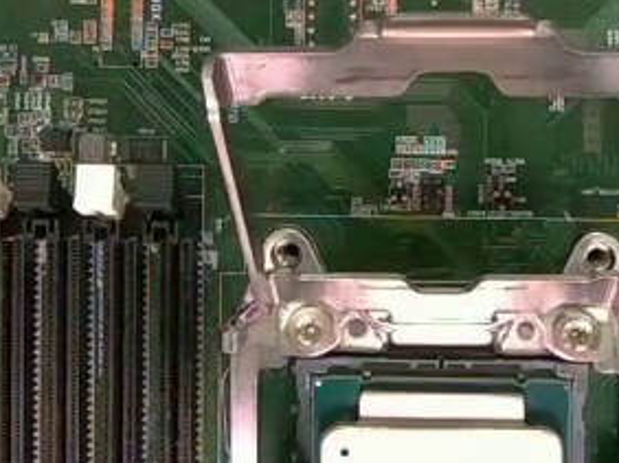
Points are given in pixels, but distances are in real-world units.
> How far is the spot at [198, 224] away from the spot at [312, 345]?
Going straight from the spot at [198, 224] to the spot at [312, 345] covers 1.2 inches.
> How far apart, point to point, are the spot at [113, 281] and the spot at [343, 224]?
Taking depth into account, the spot at [113, 281] and the spot at [343, 224] are 1.6 inches apart.
> Camera distance of the spot at [444, 209]?
The camera depth at the spot at [444, 209] is 6.1 inches.
> What's the distance from my viewpoint to the spot at [437, 213]?
The image puts the spot at [437, 213] at a depth of 6.1 inches.
